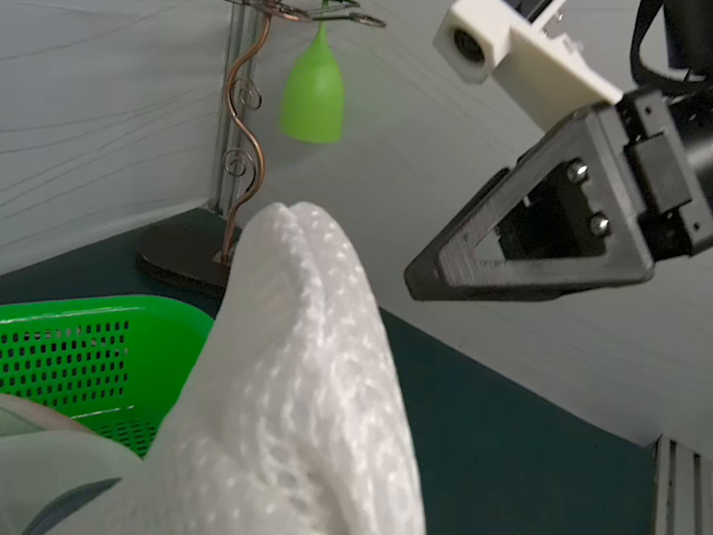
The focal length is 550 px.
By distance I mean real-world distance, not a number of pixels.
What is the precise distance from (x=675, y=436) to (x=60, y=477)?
659 millimetres

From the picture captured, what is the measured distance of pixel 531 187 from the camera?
204 millimetres

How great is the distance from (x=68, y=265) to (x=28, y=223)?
5.9 cm

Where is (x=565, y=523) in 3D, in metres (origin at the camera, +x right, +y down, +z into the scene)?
(0.209, 0.237, 0.530)

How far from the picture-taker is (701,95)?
218 millimetres

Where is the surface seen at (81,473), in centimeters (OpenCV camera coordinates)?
(-19.1, 13.6, 40.5)

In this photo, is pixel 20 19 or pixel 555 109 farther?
pixel 20 19

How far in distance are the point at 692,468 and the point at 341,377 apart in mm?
726

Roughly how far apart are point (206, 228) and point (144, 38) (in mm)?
254

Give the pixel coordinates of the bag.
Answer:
(287, 435)

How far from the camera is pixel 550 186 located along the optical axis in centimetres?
21.0

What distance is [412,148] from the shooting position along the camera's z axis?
0.74 m

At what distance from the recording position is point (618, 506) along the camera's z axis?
0.57 metres

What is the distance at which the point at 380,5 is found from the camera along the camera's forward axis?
71.3 cm

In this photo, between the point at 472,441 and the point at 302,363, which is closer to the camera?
the point at 302,363

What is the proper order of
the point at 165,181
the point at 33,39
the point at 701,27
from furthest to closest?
the point at 165,181, the point at 33,39, the point at 701,27

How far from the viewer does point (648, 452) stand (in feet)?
2.15

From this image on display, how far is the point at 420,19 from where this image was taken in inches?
27.18
